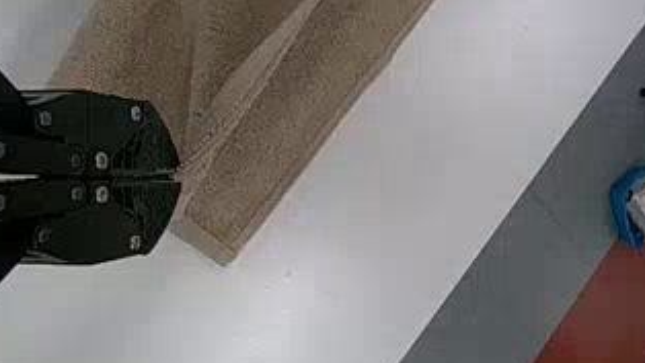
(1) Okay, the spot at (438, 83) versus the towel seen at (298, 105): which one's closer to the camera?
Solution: towel seen at (298, 105)
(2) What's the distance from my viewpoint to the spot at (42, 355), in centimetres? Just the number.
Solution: 29.6
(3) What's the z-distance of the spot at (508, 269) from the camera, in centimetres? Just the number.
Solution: 166.1
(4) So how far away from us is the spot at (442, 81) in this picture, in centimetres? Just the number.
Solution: 37.7
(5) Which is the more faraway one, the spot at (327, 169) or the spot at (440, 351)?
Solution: spot at (440, 351)
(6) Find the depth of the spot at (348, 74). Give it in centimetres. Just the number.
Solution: 33.3
